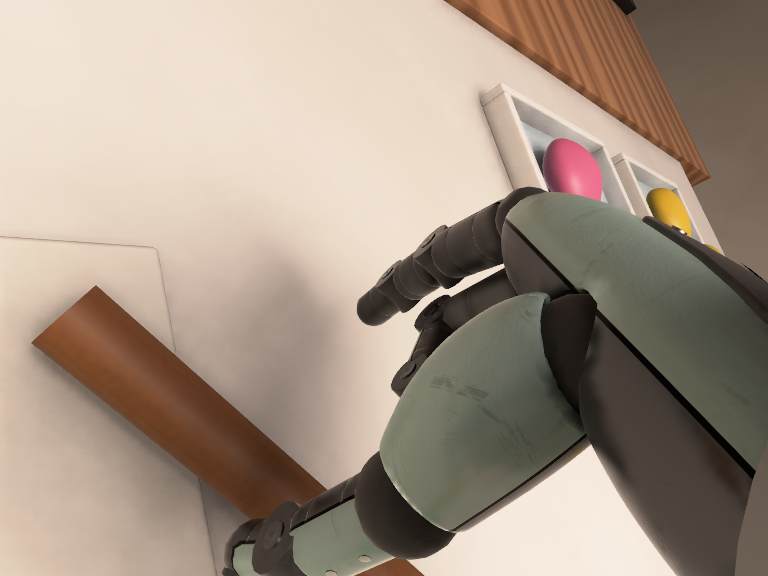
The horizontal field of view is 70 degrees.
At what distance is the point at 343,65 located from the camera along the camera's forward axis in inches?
11.95

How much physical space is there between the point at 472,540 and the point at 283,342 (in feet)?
0.375

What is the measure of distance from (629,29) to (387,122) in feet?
3.228

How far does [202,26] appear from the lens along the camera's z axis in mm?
236

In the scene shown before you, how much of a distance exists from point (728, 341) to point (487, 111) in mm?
382

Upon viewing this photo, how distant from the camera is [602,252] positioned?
8.2cm

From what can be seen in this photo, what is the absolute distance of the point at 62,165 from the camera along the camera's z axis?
0.168m

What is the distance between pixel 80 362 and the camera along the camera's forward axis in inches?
5.12

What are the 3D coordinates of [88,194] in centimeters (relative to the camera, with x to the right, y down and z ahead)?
(-9.1, -2.9, 17.0)

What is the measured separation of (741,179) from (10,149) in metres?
2.016

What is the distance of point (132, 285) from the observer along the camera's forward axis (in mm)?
164

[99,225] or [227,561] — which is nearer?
[227,561]

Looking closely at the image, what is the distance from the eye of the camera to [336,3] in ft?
1.068

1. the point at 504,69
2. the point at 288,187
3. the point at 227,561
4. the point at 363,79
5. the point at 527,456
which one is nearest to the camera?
the point at 527,456

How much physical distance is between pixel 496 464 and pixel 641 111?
2.858 feet

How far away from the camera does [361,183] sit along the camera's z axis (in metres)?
0.272

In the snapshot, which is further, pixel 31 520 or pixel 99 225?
pixel 99 225

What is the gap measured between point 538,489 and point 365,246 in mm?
147

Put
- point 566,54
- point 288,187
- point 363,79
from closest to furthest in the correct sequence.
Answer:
1. point 288,187
2. point 363,79
3. point 566,54

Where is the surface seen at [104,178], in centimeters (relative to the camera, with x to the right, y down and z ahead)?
(-8.9, -3.5, 17.6)

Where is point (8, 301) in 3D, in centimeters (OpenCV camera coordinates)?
(-9.5, 0.3, 13.9)

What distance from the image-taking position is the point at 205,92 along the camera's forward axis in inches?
8.74

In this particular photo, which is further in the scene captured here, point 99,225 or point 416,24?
point 416,24
